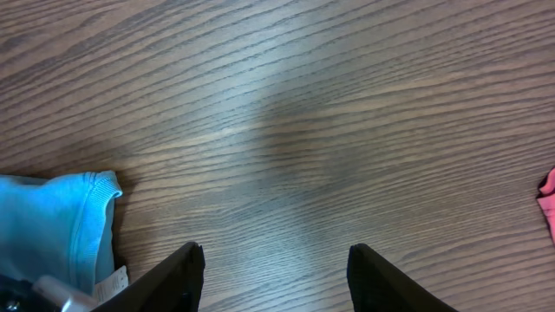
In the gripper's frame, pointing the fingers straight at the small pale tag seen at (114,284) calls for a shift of 15.4 cm to the left and 15.2 cm down.
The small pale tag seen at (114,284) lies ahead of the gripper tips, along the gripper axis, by 11.8 cm.
